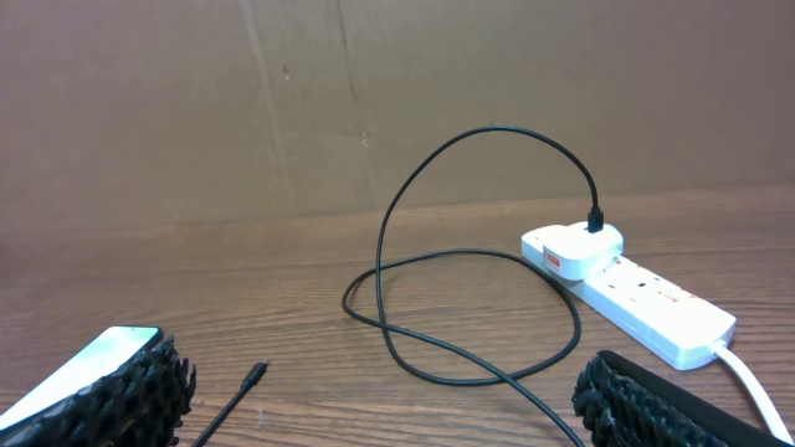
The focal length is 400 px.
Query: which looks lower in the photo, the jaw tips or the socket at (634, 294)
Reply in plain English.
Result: In the photo, the jaw tips appear lower than the socket at (634, 294).
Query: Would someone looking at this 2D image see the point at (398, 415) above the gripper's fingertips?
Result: No.
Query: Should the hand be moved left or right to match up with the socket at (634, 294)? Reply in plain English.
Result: Relative to the gripper, the socket at (634, 294) is on the right.
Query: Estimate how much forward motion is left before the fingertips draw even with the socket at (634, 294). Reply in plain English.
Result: To be level with the socket at (634, 294), the gripper must still advance 215 mm.
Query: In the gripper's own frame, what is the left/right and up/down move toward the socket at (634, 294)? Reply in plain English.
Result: Aligning the claw with the socket at (634, 294) in the gripper frame takes 204 mm to the right and 128 mm down.
